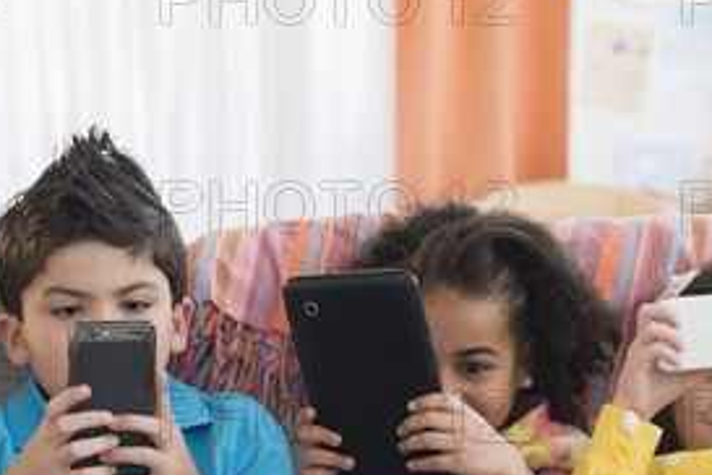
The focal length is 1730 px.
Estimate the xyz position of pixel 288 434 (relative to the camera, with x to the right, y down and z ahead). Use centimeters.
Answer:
(-8, 22, 196)

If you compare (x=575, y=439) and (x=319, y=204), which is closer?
(x=575, y=439)

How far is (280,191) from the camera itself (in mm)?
4263

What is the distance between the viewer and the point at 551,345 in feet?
6.33

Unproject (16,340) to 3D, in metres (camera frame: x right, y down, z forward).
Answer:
(-0.37, 0.11, 1.89)

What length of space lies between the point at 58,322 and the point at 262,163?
2.49 metres

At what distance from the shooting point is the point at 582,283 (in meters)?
1.95

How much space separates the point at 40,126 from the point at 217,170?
44 cm

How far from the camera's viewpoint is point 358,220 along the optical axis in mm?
2086

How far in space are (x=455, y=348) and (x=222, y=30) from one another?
2.50m

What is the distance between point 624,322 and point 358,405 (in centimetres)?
46

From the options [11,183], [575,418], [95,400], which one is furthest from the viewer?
[11,183]

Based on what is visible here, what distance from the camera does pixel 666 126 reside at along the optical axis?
4.37 m

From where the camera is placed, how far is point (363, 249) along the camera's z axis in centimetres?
204

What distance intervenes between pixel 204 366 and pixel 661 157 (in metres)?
2.60

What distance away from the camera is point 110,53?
13.8 feet

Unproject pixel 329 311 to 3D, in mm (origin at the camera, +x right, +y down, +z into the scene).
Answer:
(-24, 70, 1626)

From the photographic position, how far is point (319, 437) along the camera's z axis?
5.49ft

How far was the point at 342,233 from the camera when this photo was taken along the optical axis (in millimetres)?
2065

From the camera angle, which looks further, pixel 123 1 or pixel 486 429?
pixel 123 1

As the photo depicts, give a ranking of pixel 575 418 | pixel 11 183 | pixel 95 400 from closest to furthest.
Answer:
pixel 95 400
pixel 575 418
pixel 11 183

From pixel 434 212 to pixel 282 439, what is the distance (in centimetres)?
33
